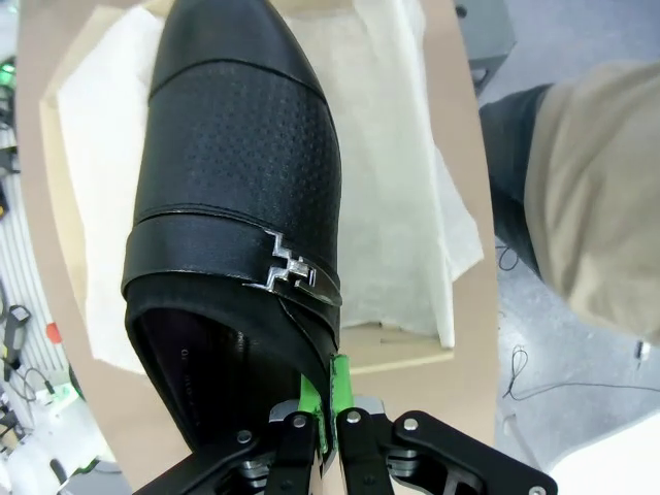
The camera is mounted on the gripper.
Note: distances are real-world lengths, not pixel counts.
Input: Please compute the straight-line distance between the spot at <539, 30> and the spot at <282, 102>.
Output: Roughly 130.4 centimeters.
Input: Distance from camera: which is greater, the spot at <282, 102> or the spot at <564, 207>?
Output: The spot at <564, 207>.
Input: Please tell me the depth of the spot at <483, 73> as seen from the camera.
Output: Roughly 65.3 centimeters.
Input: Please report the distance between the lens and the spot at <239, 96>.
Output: Roughly 11.5 centimeters.
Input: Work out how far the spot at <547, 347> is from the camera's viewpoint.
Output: Roughly 116.7 centimeters.
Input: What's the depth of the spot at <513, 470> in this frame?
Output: Roughly 6.9 centimeters.
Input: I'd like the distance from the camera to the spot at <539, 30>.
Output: Roughly 92.8 centimeters.
